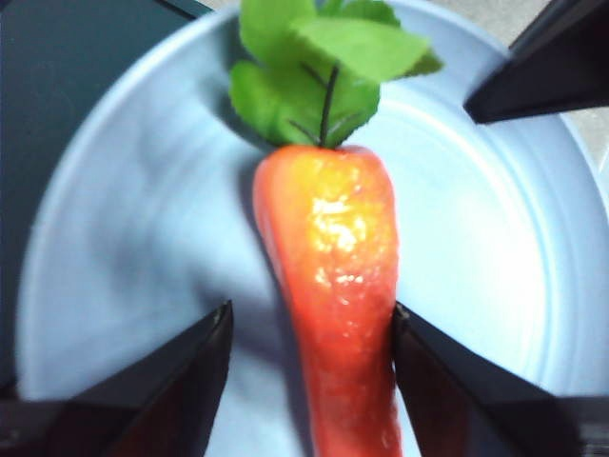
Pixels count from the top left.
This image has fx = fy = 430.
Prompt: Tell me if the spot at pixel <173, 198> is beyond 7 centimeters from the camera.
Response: Yes

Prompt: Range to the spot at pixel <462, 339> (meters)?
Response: 0.179 meters

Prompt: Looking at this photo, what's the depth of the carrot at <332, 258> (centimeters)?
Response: 11.8 centimeters

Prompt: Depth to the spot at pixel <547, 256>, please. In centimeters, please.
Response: 18.7 centimeters

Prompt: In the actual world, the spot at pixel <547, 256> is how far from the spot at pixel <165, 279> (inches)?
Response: 6.2 inches

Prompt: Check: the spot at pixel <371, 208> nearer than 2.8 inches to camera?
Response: No

